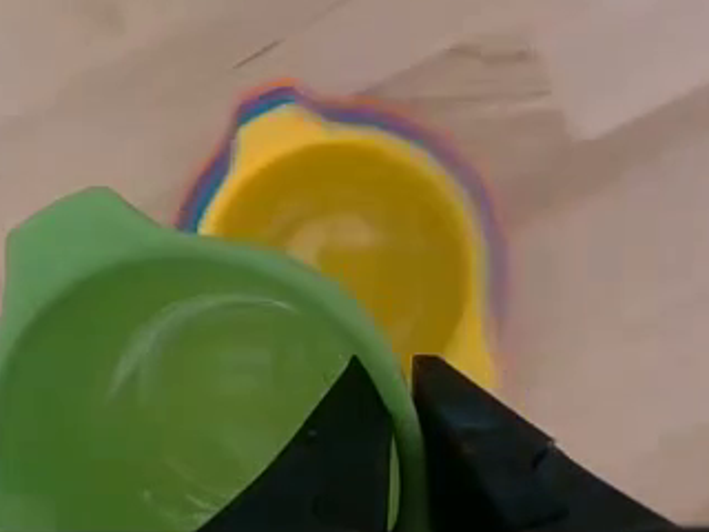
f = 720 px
Q1. Measure the straight-line distance from the round green plastic measuring cup at (x=158, y=389) to the point at (x=537, y=236). Use a full sentence.
A1. The segment joining the round green plastic measuring cup at (x=158, y=389) and the point at (x=537, y=236) has a length of 150 mm.

Q2. Measure the straight-line distance from the yellow cup at (x=344, y=240) to the point at (x=481, y=408). Use a full sentence.
A2. The segment joining the yellow cup at (x=344, y=240) and the point at (x=481, y=408) has a length of 104 mm.

Q3. Measure the straight-line distance from the point at (x=368, y=269) to the point at (x=572, y=300). Use a full sentence.
A3. The segment joining the point at (x=368, y=269) and the point at (x=572, y=300) has a length of 81 mm.

Q4. Measure the straight-line distance from the point at (x=659, y=508) to the point at (x=501, y=96). Use a full sentence.
A4. The segment joining the point at (x=659, y=508) and the point at (x=501, y=96) has a length of 140 mm.

